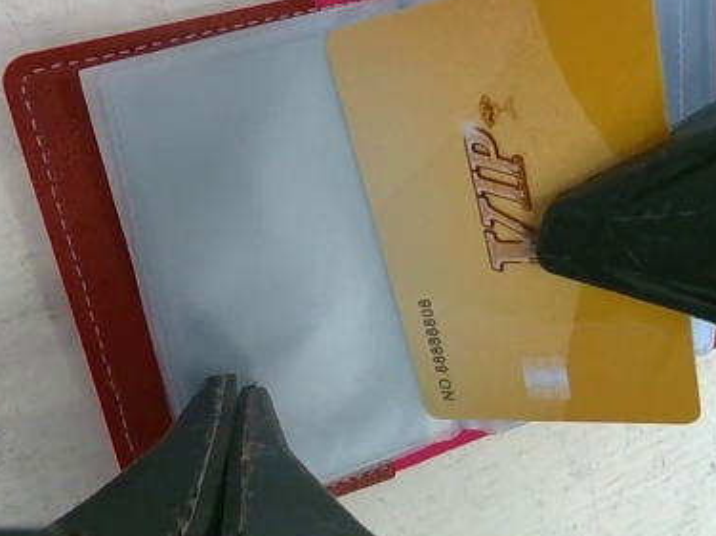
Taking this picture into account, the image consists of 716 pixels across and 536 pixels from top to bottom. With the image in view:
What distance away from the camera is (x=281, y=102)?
14.4 cm

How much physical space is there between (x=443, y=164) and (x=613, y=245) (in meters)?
0.034

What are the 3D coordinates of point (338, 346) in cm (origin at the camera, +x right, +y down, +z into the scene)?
(-0.4, 1.6, 15.8)

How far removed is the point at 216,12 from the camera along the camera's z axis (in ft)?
0.453

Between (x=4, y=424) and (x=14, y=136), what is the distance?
5.4 cm

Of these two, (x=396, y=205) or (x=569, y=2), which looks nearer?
(x=569, y=2)

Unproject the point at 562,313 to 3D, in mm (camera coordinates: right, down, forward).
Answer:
(38, 9, 145)

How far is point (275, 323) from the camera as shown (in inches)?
5.96

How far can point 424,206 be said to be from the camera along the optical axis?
149 millimetres

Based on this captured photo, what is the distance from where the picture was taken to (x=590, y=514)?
0.207 m

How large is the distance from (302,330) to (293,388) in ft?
0.041

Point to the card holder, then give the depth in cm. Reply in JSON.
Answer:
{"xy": [65, 210], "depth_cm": 13.1}

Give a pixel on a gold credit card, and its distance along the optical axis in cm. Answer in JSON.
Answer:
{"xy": [514, 210], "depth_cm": 14.2}

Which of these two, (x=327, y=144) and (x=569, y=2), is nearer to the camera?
(x=569, y=2)

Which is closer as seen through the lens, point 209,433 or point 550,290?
point 209,433

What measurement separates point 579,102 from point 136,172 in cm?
7.7

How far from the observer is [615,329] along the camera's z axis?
14.2cm

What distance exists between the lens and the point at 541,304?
0.479 ft

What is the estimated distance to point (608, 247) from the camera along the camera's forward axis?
0.425 feet
